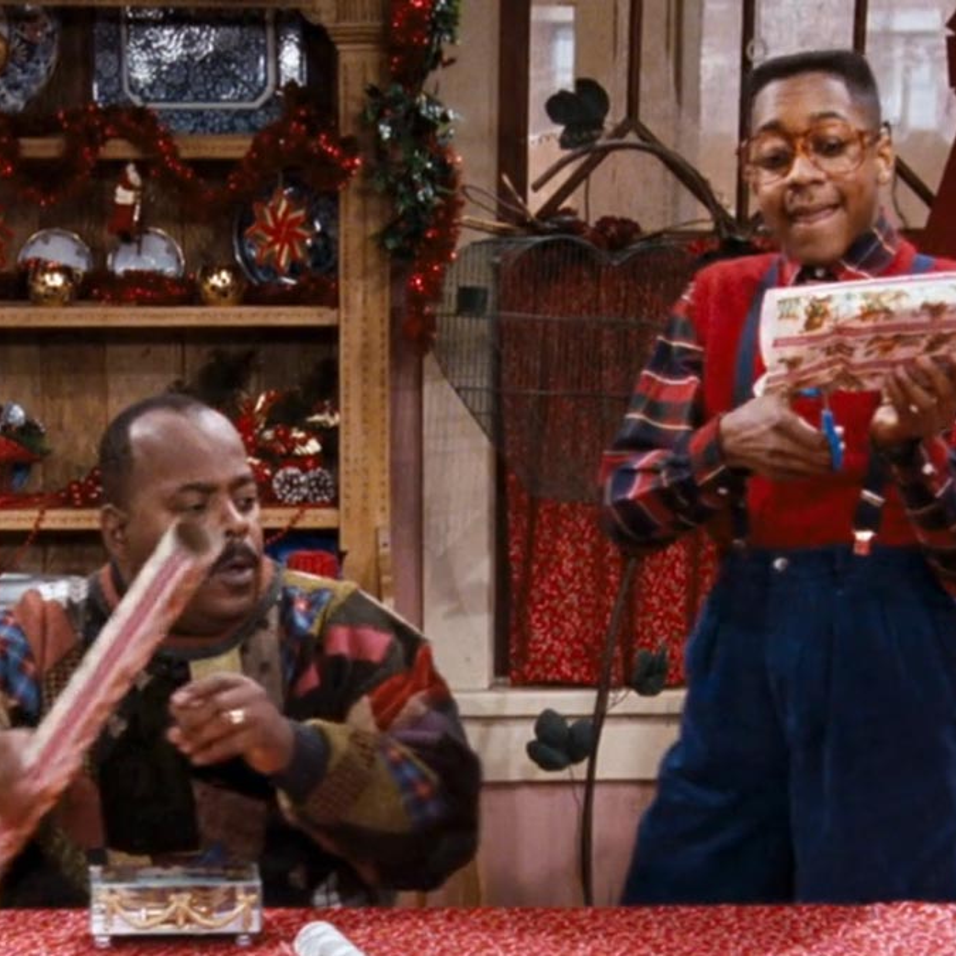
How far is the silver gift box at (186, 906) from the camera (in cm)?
324.6
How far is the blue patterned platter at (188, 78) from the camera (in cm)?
674.6
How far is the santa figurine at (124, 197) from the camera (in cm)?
663.3
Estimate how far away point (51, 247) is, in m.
6.78
